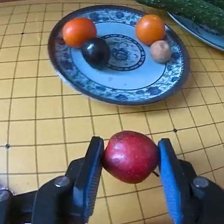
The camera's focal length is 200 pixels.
the small brown fruit at column 161, row 51 grip opening: 2 centimetres.
width across the red apple at column 130, row 160: 3 centimetres.
sensor-to-small brown fruit at column 161, row 51 distance: 20 centimetres.
